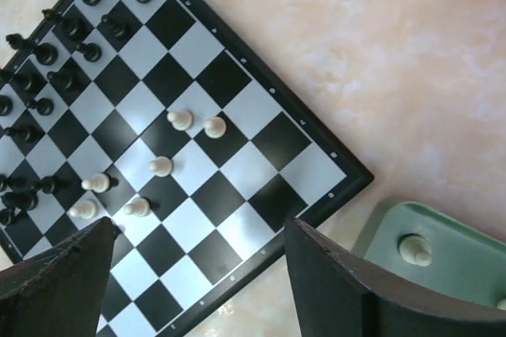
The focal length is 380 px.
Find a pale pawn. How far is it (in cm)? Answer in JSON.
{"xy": [98, 183], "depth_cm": 30.3}
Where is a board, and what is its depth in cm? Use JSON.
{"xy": [210, 234], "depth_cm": 28.7}
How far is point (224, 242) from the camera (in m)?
0.28
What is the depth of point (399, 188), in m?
0.26
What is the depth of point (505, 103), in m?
0.24
